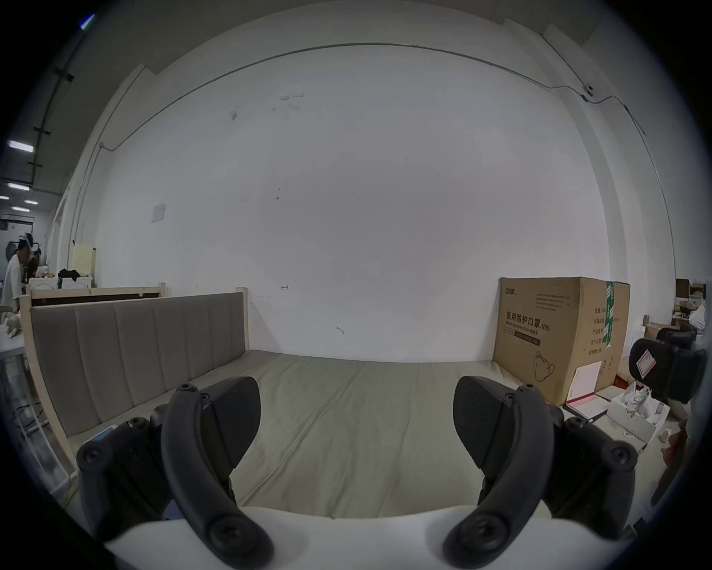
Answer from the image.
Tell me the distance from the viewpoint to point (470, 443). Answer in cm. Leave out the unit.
6.6
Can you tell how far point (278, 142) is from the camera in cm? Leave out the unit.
116.8
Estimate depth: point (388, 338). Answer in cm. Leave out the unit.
112.9
